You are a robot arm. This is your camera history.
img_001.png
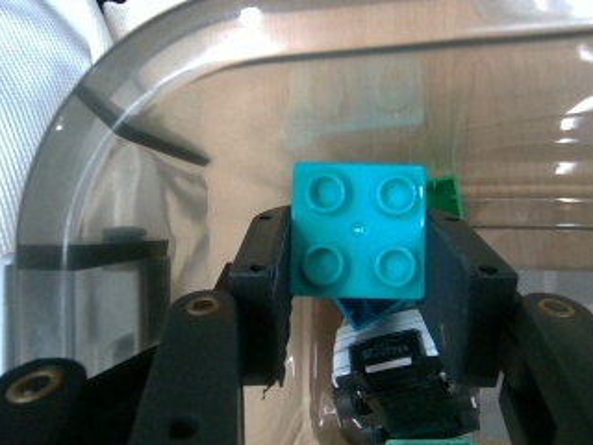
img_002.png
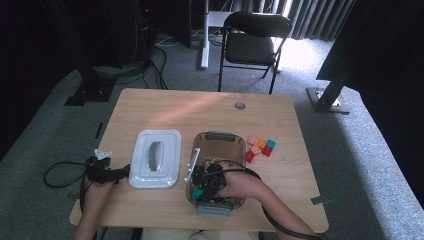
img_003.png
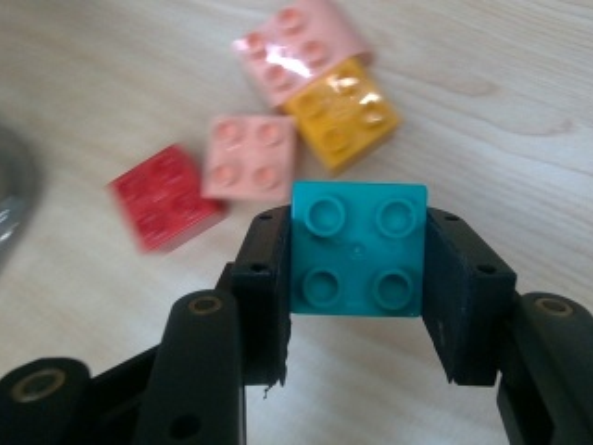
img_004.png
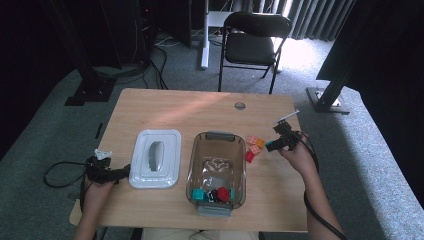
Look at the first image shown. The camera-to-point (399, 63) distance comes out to 0.17 metres.
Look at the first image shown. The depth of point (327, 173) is 0.10 metres.
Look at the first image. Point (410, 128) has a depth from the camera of 0.17 metres.
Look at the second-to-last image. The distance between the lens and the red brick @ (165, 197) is 0.16 metres.
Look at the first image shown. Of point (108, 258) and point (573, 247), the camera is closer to point (108, 258).
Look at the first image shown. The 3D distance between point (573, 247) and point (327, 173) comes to 0.12 metres.
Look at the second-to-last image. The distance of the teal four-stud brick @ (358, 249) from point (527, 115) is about 0.11 metres.
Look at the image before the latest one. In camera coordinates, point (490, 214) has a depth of 0.16 metres.
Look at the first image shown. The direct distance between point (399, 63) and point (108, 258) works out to 0.15 metres.
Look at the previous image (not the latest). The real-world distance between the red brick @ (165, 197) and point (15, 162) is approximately 0.09 metres.
